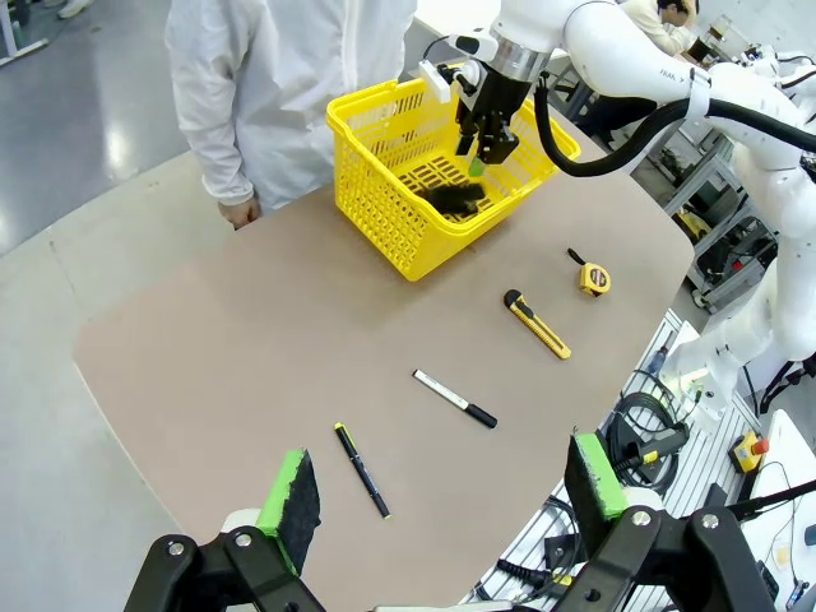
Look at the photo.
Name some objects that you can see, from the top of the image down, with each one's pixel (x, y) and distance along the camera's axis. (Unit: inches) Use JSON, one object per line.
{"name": "yellow plastic basket", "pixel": [394, 142], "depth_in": 28.9}
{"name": "black brush", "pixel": [463, 199], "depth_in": 29.7}
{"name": "yellow tape measure", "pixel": [594, 281], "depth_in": 31.6}
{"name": "yellow utility knife", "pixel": [514, 301], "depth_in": 29.0}
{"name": "black pen", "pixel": [480, 415], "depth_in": 24.7}
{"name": "black pen", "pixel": [341, 429], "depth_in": 22.3}

